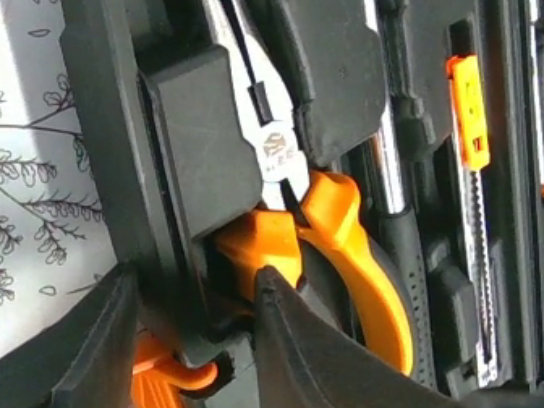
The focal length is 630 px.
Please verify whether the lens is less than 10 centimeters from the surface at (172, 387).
nope
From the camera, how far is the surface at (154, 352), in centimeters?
9.6
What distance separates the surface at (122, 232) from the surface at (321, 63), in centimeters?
6.3
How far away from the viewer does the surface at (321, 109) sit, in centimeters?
16.0
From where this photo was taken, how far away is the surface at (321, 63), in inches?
6.2
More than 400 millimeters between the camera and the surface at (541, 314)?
nope
